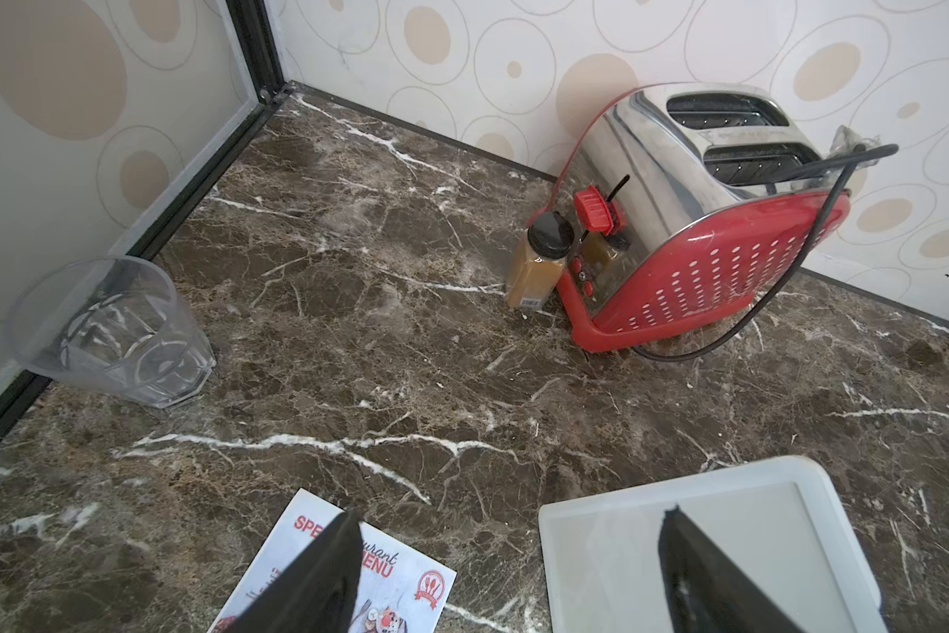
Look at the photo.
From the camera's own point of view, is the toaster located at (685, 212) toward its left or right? right
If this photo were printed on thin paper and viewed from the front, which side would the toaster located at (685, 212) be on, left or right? right
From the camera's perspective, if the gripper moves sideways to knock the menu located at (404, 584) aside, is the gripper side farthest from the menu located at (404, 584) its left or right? right
